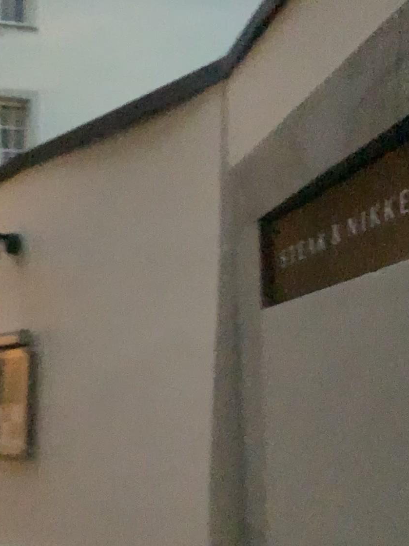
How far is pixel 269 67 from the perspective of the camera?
8.01 feet

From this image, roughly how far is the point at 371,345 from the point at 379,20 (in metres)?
0.71

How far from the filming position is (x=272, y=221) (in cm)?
243

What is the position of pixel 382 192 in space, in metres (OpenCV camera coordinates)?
(0.41, -0.18, 1.83)

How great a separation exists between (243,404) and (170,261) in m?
0.67

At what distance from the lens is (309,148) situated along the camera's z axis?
213 centimetres

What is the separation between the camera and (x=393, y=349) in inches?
64.6

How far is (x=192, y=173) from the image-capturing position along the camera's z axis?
294 cm

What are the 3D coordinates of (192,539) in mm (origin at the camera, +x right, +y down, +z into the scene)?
(-40, 903, 2617)

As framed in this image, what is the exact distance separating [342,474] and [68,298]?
74.5 inches

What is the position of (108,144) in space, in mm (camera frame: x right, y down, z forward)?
(-413, -550, 3379)

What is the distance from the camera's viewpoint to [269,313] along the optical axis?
7.76 ft

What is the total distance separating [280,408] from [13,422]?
177cm

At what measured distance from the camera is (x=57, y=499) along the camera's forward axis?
10.8 feet

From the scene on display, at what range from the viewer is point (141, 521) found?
9.35ft

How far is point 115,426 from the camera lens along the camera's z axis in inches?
121
